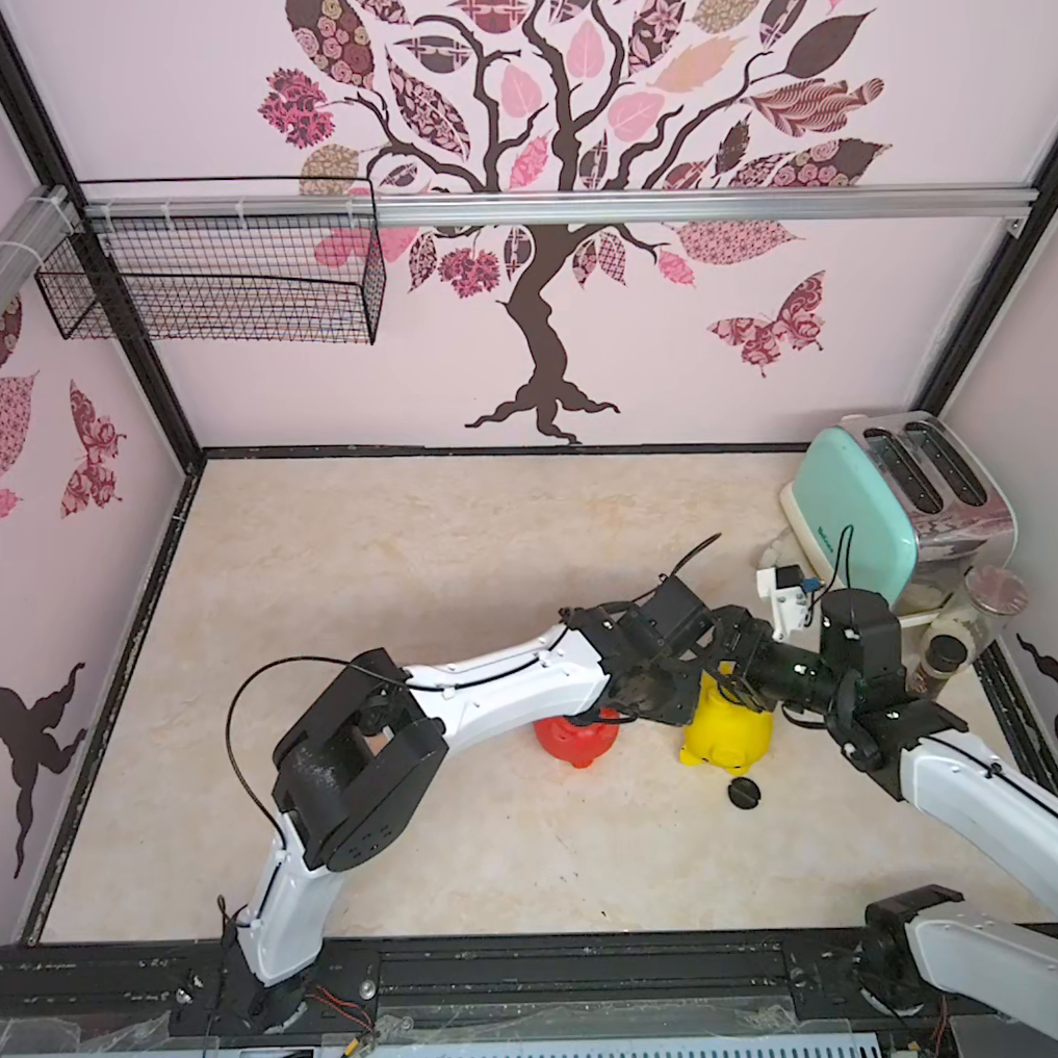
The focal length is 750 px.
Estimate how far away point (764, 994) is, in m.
0.751
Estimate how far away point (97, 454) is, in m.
1.010
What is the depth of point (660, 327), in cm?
112.6
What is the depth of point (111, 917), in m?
0.797
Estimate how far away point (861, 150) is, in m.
0.924
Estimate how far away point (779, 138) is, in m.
0.905
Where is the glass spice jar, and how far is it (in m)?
(990, 594), 0.878 m
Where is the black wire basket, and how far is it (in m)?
(199, 262), 0.968 m
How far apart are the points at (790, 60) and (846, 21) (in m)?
0.064
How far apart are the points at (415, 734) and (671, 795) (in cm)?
49.5
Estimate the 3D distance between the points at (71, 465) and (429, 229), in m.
0.552
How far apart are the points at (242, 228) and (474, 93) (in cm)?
32.7
